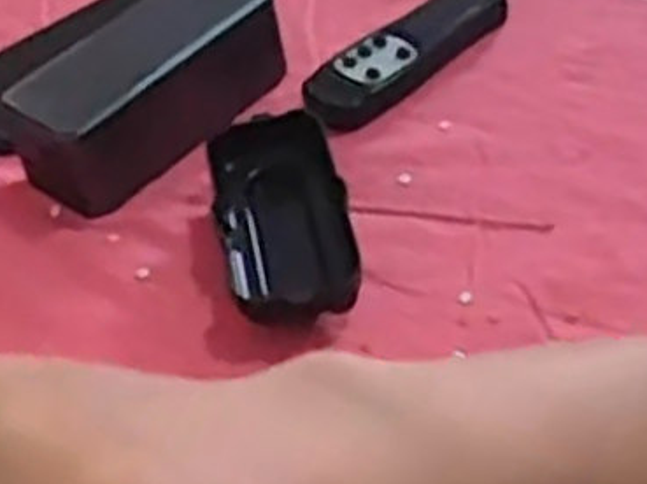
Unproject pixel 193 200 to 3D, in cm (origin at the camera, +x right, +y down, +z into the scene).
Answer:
(-5.7, -1.8, 57.7)

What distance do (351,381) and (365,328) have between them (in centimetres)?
27.2

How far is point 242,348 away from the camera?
508 millimetres

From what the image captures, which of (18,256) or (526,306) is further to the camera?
(18,256)

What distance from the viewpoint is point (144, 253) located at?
1.821ft

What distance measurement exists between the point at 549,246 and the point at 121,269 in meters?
0.178

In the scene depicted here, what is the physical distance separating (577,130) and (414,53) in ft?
0.286

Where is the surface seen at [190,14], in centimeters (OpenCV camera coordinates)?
(-6.2, -10.6, 60.4)

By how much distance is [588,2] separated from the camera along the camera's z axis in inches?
25.92

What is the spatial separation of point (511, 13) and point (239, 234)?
20.3cm

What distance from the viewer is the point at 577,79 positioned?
616 millimetres

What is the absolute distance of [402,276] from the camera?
53.1 centimetres

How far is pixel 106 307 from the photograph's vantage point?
53.8 centimetres

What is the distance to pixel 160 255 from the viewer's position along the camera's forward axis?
554 mm

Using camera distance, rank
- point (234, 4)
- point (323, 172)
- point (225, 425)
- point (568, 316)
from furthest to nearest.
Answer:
point (234, 4), point (323, 172), point (568, 316), point (225, 425)

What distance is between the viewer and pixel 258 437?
0.693 feet

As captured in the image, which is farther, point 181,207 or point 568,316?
point 181,207

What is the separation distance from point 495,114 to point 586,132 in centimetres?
4.2

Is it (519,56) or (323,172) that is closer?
(323,172)

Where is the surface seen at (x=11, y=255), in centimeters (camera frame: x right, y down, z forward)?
(-13.5, 0.6, 56.5)

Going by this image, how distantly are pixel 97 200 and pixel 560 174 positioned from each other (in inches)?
8.09

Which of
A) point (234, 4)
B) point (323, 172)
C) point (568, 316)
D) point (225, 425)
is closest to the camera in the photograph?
point (225, 425)

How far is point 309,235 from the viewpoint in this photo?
1.758ft
